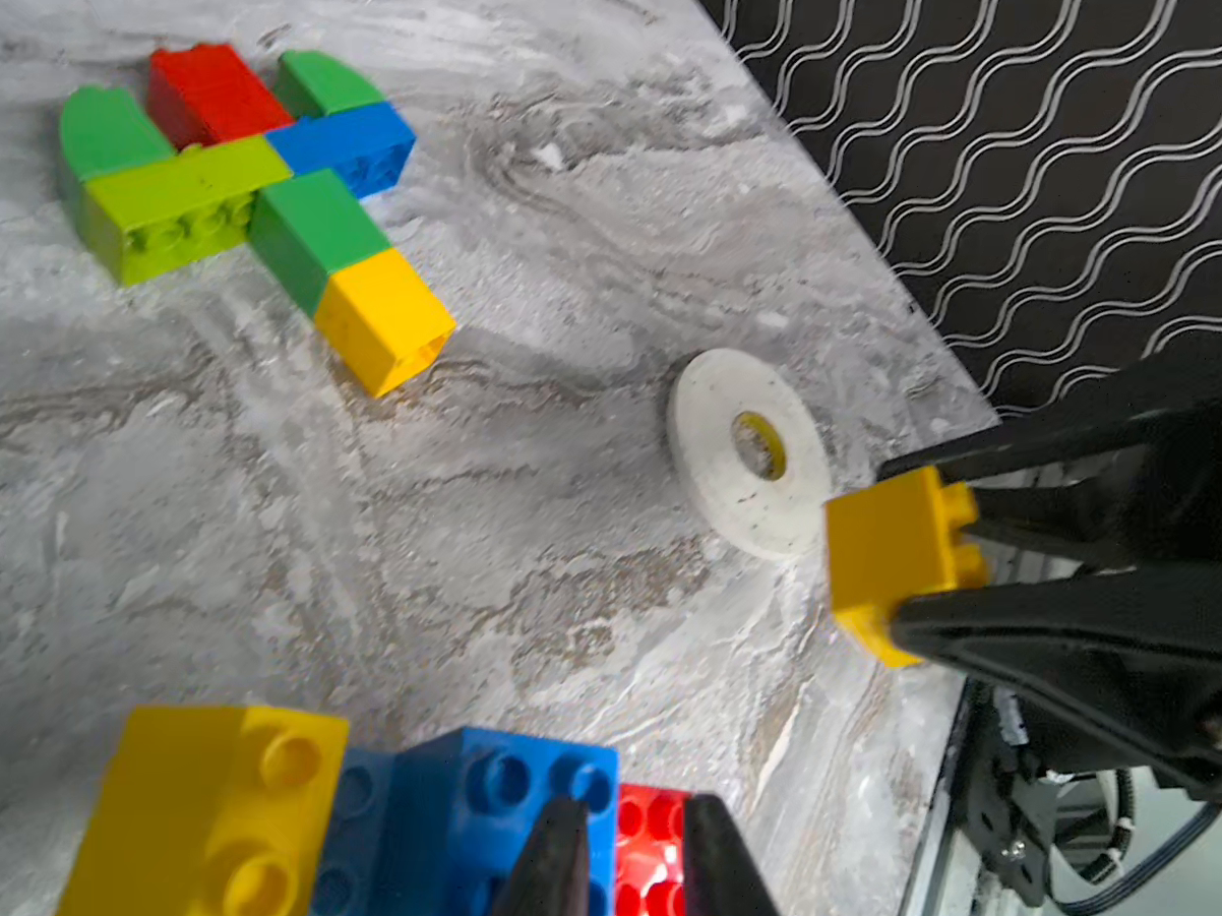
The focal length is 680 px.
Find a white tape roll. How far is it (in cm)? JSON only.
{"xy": [734, 405], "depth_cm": 39.7}
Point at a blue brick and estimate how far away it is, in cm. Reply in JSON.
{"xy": [355, 142], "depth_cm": 28.3}
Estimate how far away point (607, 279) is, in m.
0.39
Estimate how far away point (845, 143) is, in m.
0.64
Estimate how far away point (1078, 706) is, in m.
0.15
